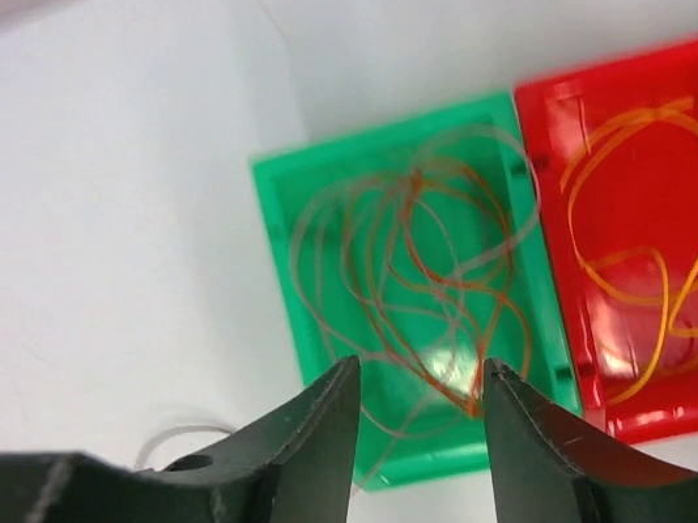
Compute the distance along the gripper's forward axis from the finger tips to the red plastic bin at (658, 192). Use meters. Number only.
0.14
Please say whether the red plastic bin at (658, 192) lies to the right of the robot's hand.
yes
